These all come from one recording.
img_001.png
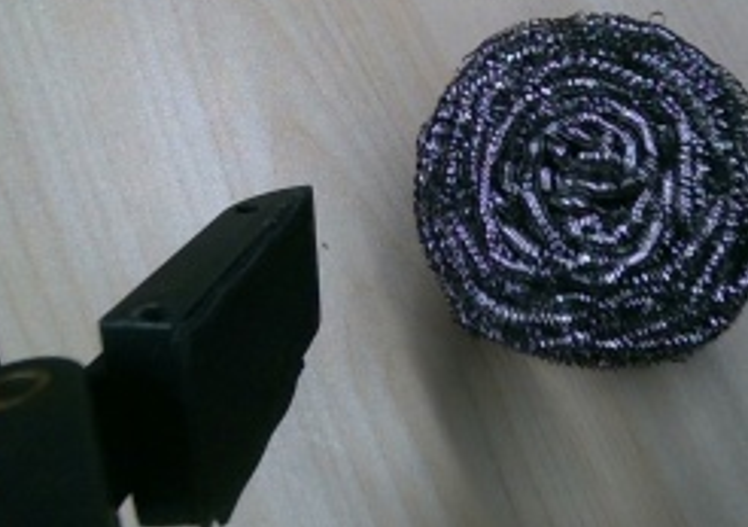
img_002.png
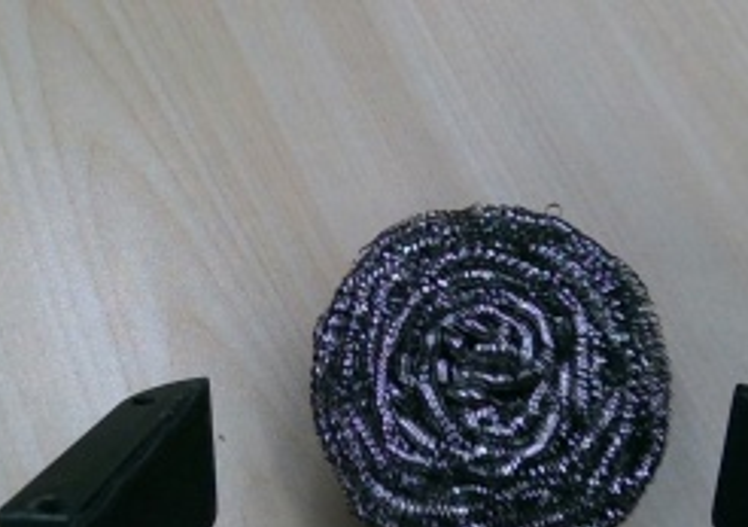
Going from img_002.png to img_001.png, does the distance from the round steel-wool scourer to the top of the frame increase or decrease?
decrease

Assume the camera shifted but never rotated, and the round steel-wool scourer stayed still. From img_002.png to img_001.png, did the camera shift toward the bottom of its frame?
yes

